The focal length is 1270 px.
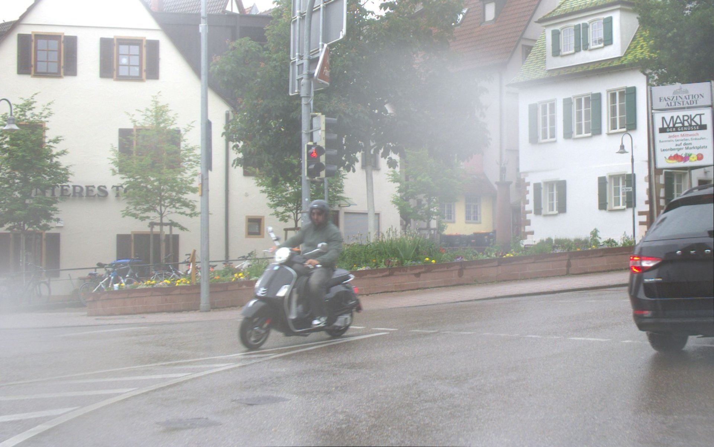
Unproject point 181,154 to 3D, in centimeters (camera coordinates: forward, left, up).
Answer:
(3828, 521, 194)

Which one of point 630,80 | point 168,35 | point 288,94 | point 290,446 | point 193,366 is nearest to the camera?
point 290,446

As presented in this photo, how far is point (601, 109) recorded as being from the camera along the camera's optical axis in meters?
50.8

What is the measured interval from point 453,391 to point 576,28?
1746 inches

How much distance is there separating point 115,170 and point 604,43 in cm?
2130

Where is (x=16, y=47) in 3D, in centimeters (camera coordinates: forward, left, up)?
(3937, 1045, 526)

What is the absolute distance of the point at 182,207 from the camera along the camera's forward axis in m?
40.3

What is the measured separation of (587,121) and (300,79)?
101ft

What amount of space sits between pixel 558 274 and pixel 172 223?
15399 millimetres

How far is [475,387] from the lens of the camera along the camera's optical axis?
33.1 feet

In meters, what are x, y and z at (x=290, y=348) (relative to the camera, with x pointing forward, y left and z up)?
(14.21, 0.72, -1.43)

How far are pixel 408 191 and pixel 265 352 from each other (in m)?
36.8

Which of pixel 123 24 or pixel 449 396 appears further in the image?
pixel 123 24

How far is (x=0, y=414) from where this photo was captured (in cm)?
936

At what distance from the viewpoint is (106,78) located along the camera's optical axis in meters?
40.0

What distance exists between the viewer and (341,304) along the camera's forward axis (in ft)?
48.0

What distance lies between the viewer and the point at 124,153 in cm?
3998

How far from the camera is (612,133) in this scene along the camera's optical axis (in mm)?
50294

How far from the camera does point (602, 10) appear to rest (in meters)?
50.7

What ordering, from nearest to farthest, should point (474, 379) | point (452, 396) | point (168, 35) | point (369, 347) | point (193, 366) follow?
point (452, 396) < point (474, 379) < point (193, 366) < point (369, 347) < point (168, 35)

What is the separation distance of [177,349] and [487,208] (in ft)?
158

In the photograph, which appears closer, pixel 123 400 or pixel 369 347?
pixel 123 400

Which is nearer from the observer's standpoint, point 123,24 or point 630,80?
point 123,24
